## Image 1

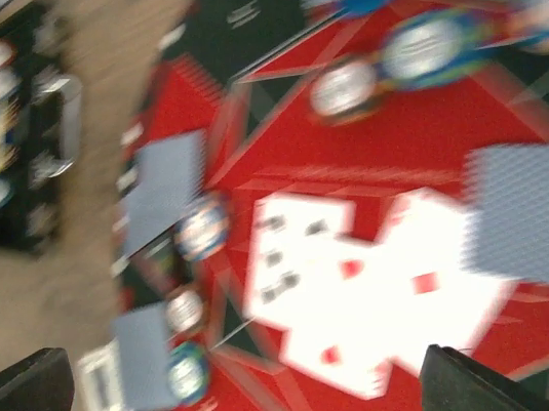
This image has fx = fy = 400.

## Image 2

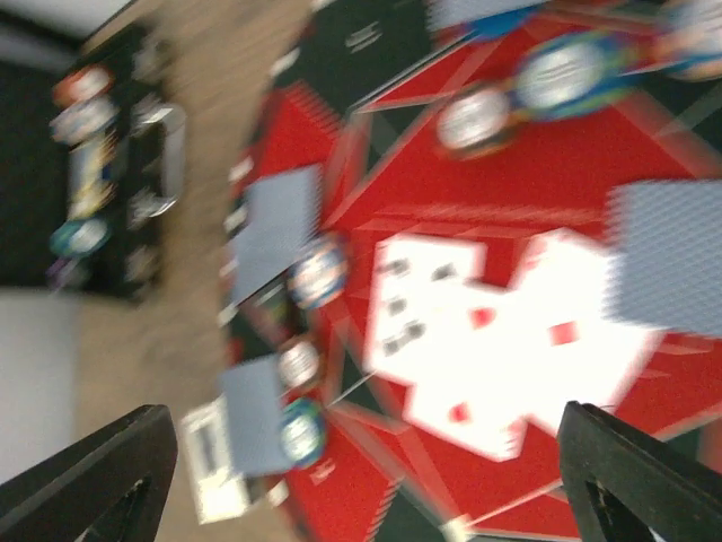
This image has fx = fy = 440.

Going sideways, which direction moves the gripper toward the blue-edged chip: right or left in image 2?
Right
